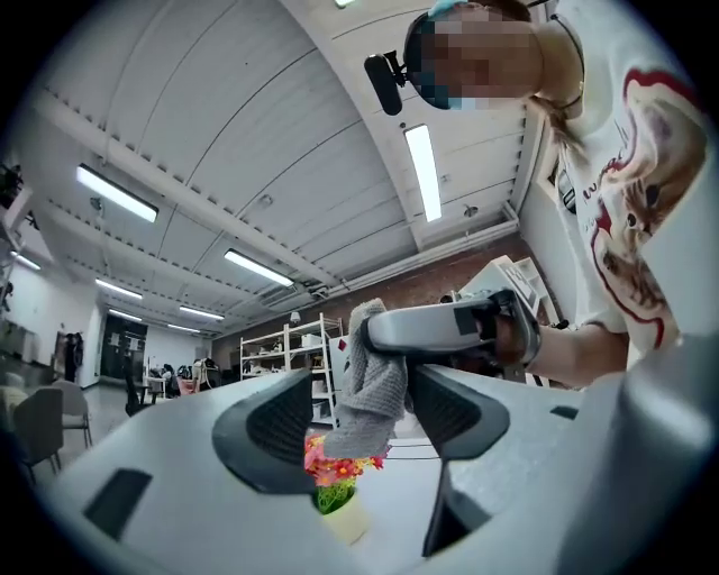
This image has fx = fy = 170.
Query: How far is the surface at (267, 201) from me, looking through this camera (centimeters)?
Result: 176.9 cm
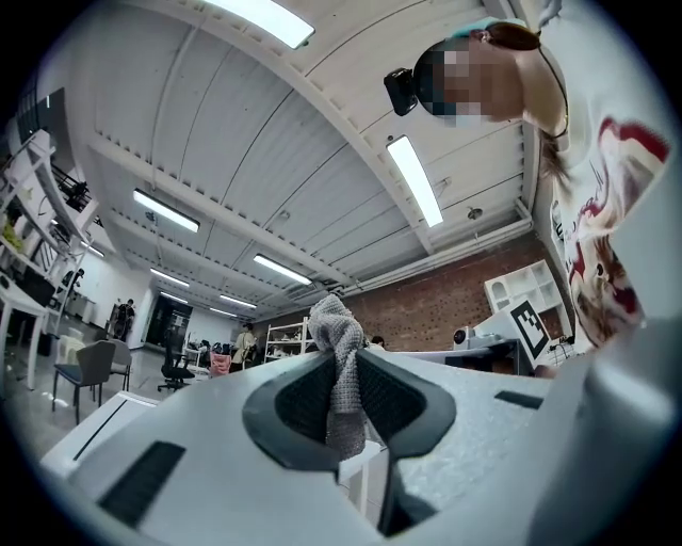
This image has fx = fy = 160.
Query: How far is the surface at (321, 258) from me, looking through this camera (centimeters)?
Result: 326.8 cm
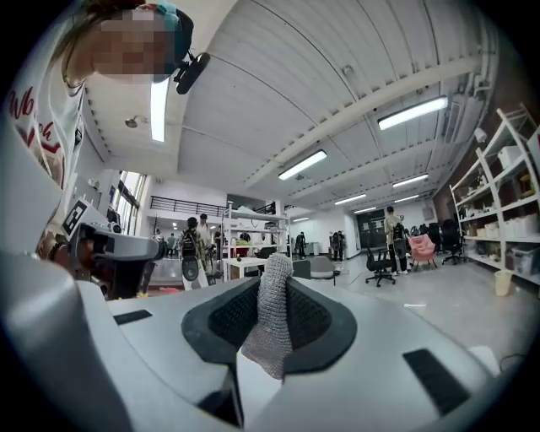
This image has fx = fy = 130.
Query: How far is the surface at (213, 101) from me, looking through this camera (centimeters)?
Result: 135.3 cm
